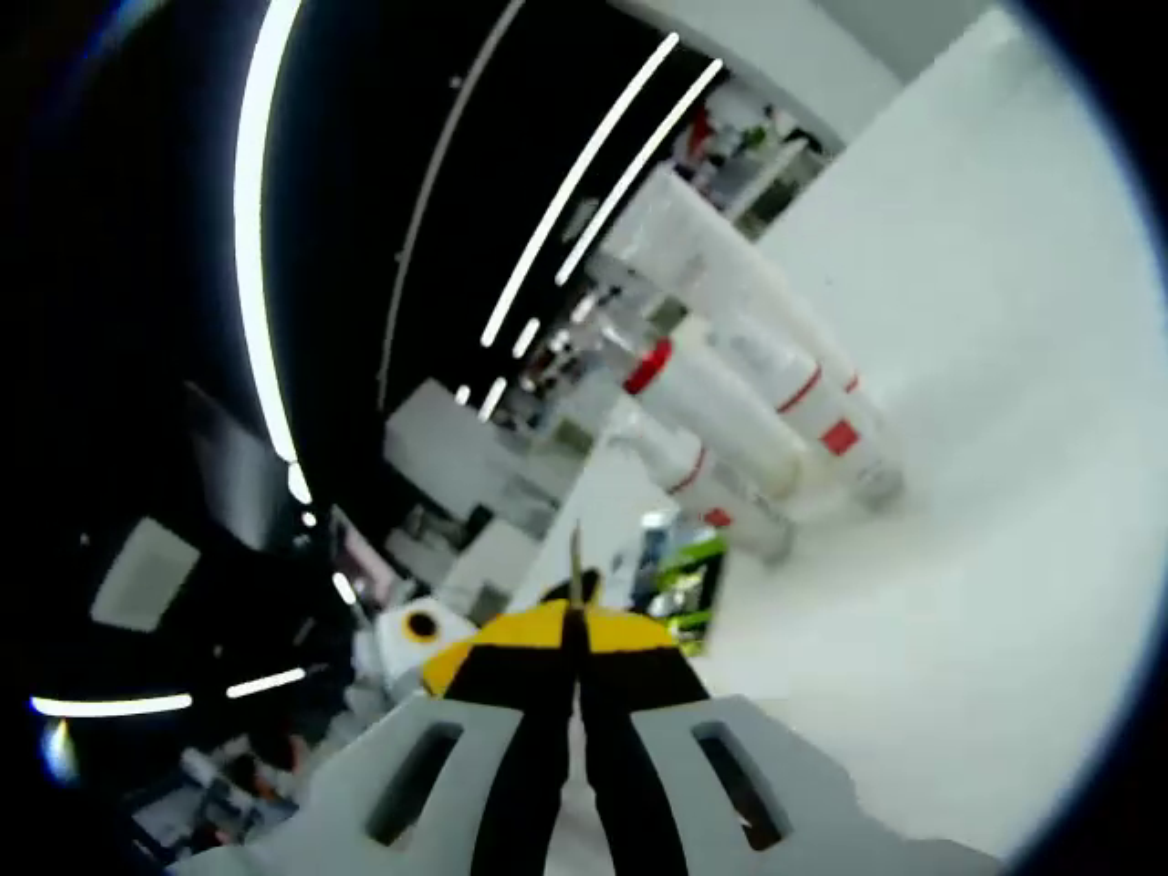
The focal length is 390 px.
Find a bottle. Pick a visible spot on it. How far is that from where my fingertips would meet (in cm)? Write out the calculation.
Where the fingertips would meet: pixel (611, 595), depth ≈ 12.8 cm
Bottle: pixel (683, 466), depth ≈ 20.2 cm
Ahead = object depth − fingertip depth = 20.2 − 12.8 = 7.4 cm
Right of the fingertips ≈ 4.4 cm
Down from the fingertips ≈ -4.0 cm
Distance = √(ahead² + right² + down²) = √(7.4² + 4.4² + (-4.0)²) = 9.5 cm
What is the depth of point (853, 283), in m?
0.293
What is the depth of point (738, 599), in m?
0.210
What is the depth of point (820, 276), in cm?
37.4
